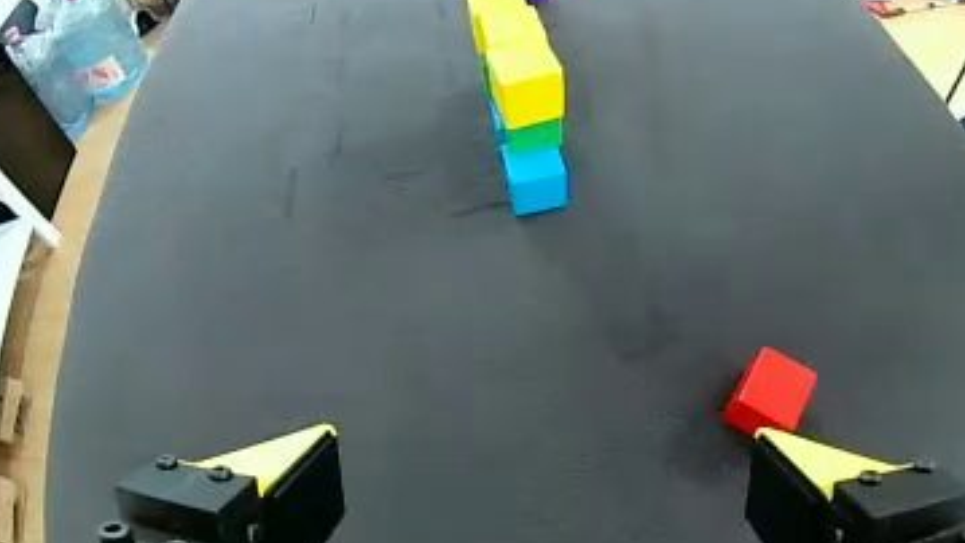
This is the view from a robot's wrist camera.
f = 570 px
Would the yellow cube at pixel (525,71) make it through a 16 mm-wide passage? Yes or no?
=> no
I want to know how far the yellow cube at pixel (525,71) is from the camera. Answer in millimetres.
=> roughly 260 mm
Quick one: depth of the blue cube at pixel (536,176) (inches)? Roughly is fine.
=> roughly 12 in
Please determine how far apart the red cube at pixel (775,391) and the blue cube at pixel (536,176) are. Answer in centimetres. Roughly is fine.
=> roughly 16 cm
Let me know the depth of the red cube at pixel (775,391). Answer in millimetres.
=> roughly 229 mm
